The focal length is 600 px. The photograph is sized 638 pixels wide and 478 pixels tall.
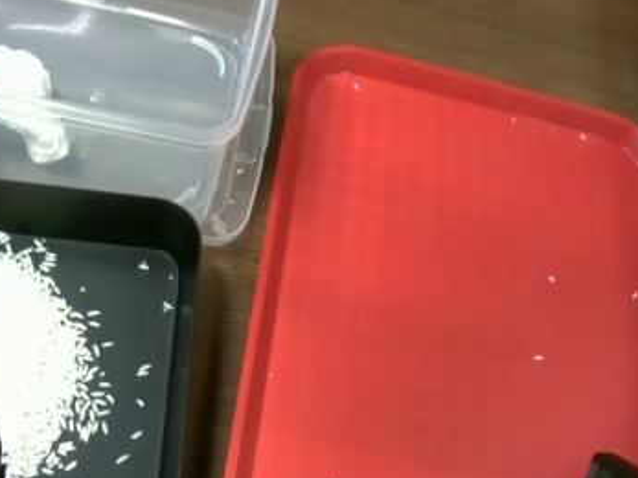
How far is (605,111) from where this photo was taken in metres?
0.474

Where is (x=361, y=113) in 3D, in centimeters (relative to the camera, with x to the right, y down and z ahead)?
(2.9, -8.9, 43.2)

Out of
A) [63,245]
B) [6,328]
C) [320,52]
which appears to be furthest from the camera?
[320,52]

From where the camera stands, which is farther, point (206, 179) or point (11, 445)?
point (206, 179)

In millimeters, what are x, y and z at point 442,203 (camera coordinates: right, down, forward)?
(83, -24, 410)

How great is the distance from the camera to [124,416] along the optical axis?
0.294m

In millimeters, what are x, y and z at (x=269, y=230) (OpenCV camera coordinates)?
(-30, -5, 357)

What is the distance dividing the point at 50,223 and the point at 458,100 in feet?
0.995

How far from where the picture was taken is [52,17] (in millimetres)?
409

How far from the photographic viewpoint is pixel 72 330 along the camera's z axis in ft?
1.009

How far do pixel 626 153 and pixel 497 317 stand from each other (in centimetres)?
20.0

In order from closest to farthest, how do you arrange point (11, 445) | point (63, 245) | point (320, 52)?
point (11, 445)
point (63, 245)
point (320, 52)

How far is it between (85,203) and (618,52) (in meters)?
0.476

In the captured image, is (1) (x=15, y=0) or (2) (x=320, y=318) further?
(1) (x=15, y=0)

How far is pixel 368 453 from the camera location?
315 millimetres

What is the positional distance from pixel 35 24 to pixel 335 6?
0.225 metres

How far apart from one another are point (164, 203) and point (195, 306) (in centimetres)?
5.7

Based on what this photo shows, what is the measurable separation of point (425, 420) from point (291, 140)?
0.642ft

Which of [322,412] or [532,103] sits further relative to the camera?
[532,103]

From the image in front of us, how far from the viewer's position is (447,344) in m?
0.359

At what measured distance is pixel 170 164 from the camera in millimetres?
332

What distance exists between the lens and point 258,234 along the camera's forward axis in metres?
0.367

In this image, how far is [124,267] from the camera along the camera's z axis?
0.332 m
